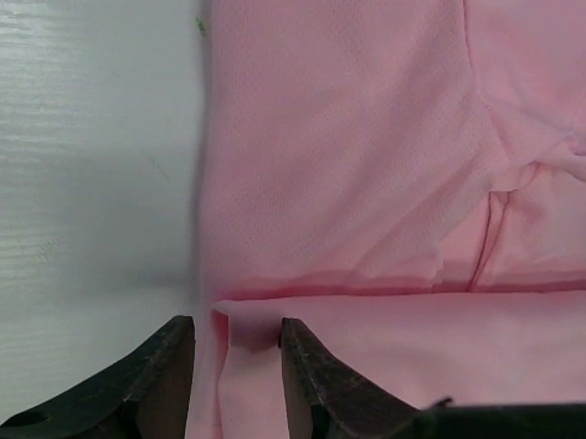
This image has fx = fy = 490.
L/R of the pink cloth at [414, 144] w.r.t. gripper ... right
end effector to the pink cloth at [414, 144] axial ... 46 millimetres
